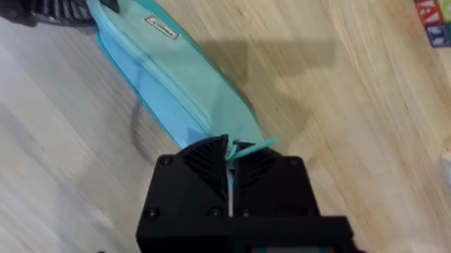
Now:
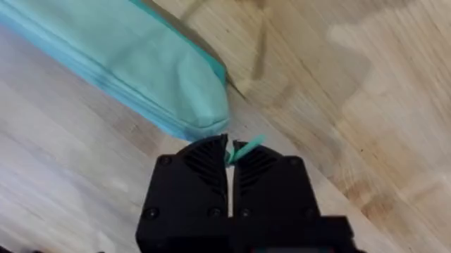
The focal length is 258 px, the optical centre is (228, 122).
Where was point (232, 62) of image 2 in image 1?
[273, 134]
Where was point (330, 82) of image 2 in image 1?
[342, 161]
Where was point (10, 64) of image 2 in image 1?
[76, 100]
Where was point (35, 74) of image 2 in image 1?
[96, 113]
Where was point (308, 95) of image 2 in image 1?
[324, 168]
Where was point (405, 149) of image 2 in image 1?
[387, 221]
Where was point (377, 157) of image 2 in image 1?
[367, 225]
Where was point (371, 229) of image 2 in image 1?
out of view
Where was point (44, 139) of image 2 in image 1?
[78, 172]
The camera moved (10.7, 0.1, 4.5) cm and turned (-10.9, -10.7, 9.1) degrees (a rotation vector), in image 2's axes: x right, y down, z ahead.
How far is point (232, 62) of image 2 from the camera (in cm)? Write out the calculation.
Same point in image 1: (273, 134)
Lens distortion: small
With the camera's turn undone = (273, 134) rotated by (10.9, 10.7, -9.1) degrees = (323, 72)
Parallax in x = 323 − 232 = 91 px
Pixels from centre = 323 − 228 = 95 px
Depth = (focal length × move right − pixels from centre × move ahead) ÷ parallax = (258 × 10.7 − 95 × 4.5) ÷ 91 = (2760.6 − 427.5) ÷ 91 = 2333.1 ÷ 91 = 25.6 cm
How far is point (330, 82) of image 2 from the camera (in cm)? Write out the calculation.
Same point in image 1: (342, 161)
Lens distortion: small
With the camera's turn undone = (342, 161) rotated by (10.9, 10.7, -9.1) degrees = (406, 89)
Parallax in x = 406 − 330 = 76 px
Pixels from centre = 406 − 228 = 178 px
Depth = (focal length × move right − pixels from centre × move ahead) ÷ parallax = (258 × 10.7 − 178 × 4.5) ÷ 76 = (2760.6 − 801) ÷ 76 = 1959.6 ÷ 76 = 25.8 cm
